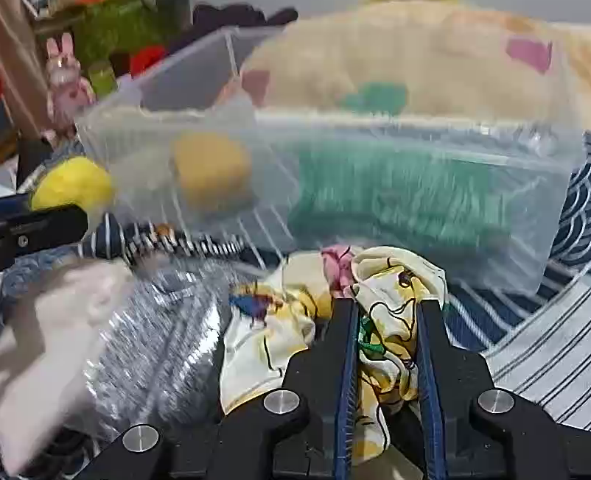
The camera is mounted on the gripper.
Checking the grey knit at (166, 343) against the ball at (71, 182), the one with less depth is the grey knit.
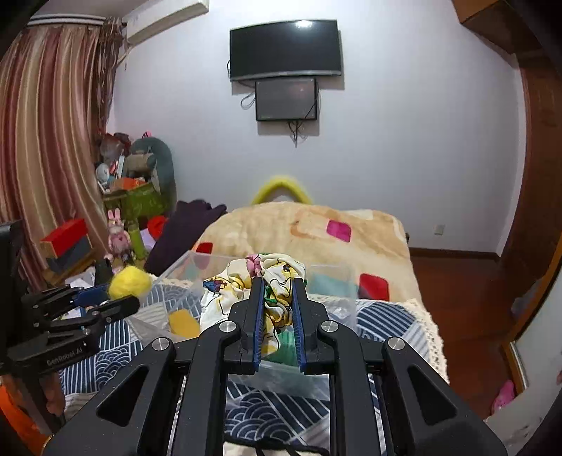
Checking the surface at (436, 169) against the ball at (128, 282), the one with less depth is the ball at (128, 282).
